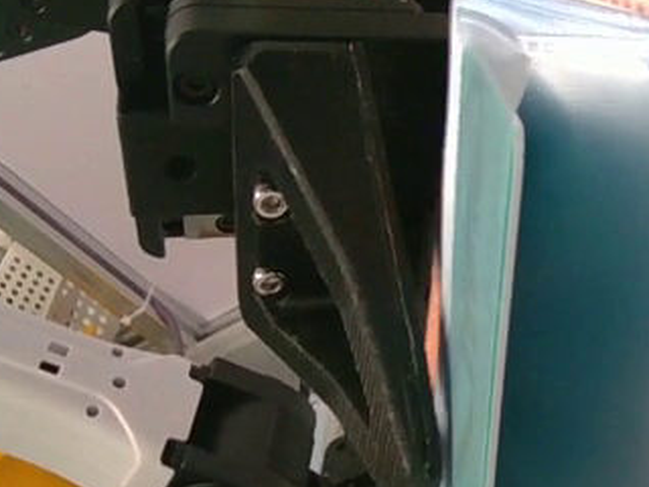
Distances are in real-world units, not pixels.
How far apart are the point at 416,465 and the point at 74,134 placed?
25.40 inches

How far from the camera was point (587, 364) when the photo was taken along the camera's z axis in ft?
0.335

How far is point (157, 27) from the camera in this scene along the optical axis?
0.175 metres

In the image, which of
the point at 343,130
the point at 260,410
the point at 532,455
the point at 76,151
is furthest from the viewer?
the point at 76,151

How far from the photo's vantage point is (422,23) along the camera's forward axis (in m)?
0.156

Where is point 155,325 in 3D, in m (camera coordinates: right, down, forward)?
(-0.147, 0.075, 0.817)

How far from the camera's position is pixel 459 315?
0.339 ft

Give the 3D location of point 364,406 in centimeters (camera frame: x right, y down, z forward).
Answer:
(0.7, 2.7, 14.2)

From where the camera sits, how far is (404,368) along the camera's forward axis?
127 mm

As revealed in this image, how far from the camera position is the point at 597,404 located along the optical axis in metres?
0.103

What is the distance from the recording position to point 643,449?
0.103 metres

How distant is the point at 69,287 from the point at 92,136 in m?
0.170

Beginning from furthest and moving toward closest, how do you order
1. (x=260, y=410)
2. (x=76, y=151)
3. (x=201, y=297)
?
1. (x=201, y=297)
2. (x=76, y=151)
3. (x=260, y=410)

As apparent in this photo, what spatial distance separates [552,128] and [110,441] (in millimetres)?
343

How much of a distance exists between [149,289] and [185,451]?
425 millimetres

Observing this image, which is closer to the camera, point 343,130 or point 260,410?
point 343,130

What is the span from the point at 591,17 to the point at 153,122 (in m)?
0.113

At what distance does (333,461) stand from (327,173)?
17.36 inches

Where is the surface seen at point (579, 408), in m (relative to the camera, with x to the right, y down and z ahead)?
(0.032, 0.021, 0.105)

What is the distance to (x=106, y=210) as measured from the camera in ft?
2.525

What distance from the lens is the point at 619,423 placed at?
103mm

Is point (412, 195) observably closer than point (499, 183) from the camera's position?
No

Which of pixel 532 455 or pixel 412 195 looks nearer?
pixel 532 455
